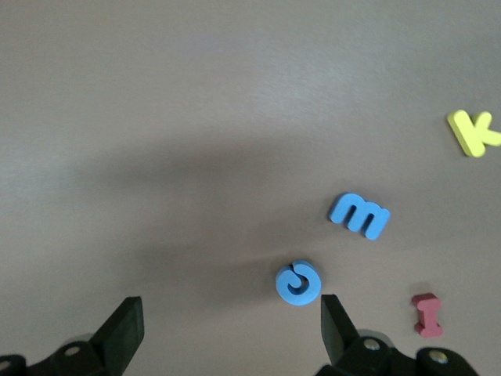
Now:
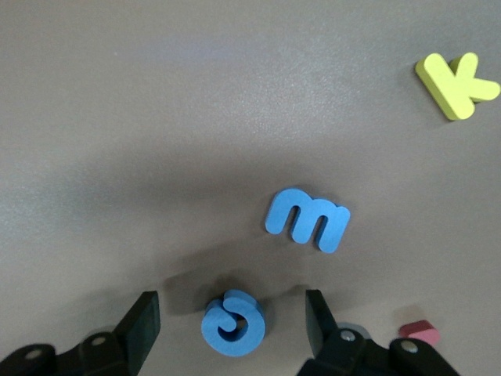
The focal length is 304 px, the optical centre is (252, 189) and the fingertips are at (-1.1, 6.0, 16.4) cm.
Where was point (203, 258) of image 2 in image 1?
[282, 235]
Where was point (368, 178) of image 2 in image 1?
[404, 190]
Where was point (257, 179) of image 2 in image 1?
[325, 183]
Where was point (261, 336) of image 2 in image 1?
[317, 291]
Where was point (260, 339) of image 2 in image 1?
[317, 293]
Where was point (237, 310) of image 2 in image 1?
[303, 273]
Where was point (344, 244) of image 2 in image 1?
[382, 235]
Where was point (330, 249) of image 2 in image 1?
[372, 237]
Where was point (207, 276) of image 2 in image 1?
[281, 249]
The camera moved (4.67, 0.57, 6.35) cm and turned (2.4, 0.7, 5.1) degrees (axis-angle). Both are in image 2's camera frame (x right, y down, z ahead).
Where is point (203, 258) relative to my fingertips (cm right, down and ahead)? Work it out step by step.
In image 1: (282, 235)
Lens distortion: small
Without the rotation = (282, 235) rotated by (-2.4, -0.7, -5.1) degrees = (283, 245)
Parallax in x = 283 - 203 = 80 px
Pixels from centre = 283 - 252 = 31 px
Depth = (focal length · move right - pixels from centre · move ahead) / parallax = (304 · 4.67 - 31 · 6.35) / 80 = (1419.68 - 196.85) / 80 = 1222.83 / 80 = 15.3 cm
Right of the camera = (x - centre x) · depth / focal length = (203 - 252) · 15.3 / 304 = -2.5 cm
Down from the camera = (y - centre y) · depth / focal length = (258 - 189) · 15.3 / 304 = 3.5 cm
Offset = (right, down, depth) - fingertips = (-2.5, 3.5, 15.3) - (-1.1, 6.0, 16.4) = (-1.4, -2.5, -1.1) cm
Between the fingers? no
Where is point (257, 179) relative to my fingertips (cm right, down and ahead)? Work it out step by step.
In image 1: (325, 183)
Lens distortion: small
Without the rotation = (325, 183) rotated by (-2.4, -0.7, -5.1) degrees = (321, 189)
Parallax in x = 321 - 257 = 64 px
Pixels from centre = 321 - 252 = 69 px
Depth = (focal length · move right - pixels from centre · move ahead) / parallax = (304 · 4.67 - 69 · 6.35) / 64 = (1419.68 - 438.15) / 64 = 981.53 / 64 = 15.3 cm
Right of the camera = (x - centre x) · depth / focal length = (257 - 252) · 15.3 / 304 = 0.3 cm
Down from the camera = (y - centre y) · depth / focal length = (179 - 189) · 15.3 / 304 = -0.5 cm
Offset = (right, down, depth) - fingertips = (0.3, -0.5, 15.3) - (-1.1, 6.0, 16.4) = (1.4, -6.5, -1.1) cm
Between the fingers? no
